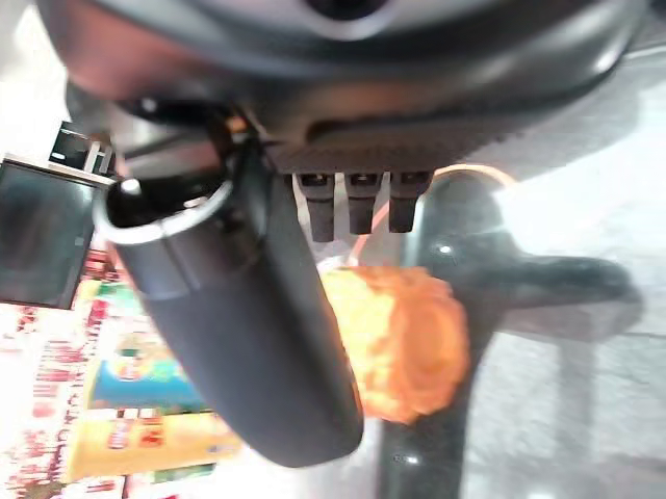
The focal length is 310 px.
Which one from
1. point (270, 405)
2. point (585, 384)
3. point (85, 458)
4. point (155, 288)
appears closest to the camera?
point (155, 288)

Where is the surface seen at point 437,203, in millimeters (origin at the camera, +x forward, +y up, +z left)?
(282, 51, -97)

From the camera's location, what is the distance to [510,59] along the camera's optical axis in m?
0.04

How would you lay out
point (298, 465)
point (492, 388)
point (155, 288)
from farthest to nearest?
point (492, 388) > point (298, 465) > point (155, 288)

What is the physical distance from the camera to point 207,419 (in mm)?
415

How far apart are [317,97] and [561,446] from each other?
0.22m

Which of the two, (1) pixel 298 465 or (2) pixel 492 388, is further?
(2) pixel 492 388

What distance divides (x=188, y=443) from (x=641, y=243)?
0.47 m

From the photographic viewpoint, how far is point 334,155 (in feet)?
0.23

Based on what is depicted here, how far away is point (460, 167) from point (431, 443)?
0.735 feet

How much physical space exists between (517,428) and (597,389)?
0.173 ft

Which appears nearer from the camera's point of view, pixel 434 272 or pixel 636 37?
pixel 636 37

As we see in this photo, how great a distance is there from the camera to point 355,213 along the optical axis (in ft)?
0.52

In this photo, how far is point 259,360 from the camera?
69 millimetres

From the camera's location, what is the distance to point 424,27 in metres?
0.04

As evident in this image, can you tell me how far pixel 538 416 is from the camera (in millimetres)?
182

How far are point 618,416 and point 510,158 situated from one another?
0.554ft

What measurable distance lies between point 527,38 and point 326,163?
45 millimetres

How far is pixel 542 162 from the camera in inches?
8.12

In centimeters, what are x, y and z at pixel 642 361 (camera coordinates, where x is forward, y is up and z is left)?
(14.7, -4.8, -15.0)

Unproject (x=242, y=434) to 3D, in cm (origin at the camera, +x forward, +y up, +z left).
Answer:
(8.4, -4.7, 2.3)

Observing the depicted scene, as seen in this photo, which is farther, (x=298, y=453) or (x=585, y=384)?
(x=585, y=384)

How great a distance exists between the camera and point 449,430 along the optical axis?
23.1 centimetres
